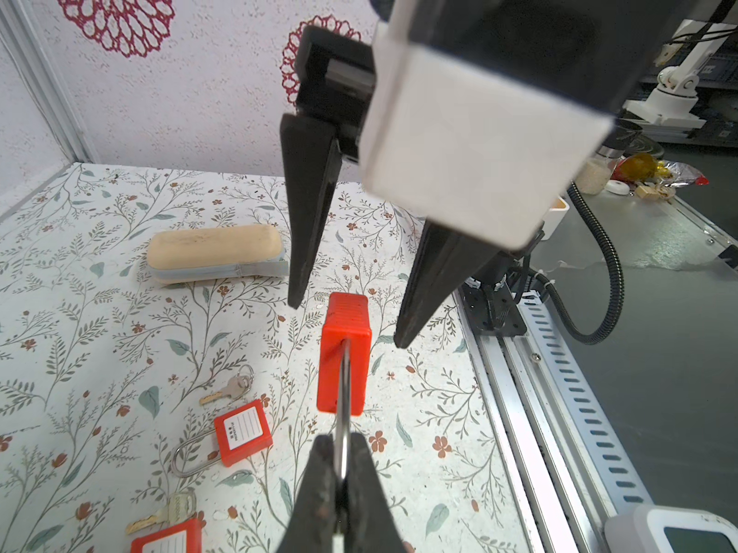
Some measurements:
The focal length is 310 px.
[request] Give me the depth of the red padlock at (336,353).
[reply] about 4.8 in
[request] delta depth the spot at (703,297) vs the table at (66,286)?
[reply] about 6.0 in
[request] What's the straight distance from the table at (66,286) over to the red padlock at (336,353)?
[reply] about 18.3 in
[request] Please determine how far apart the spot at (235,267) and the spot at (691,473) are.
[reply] about 21.1 in
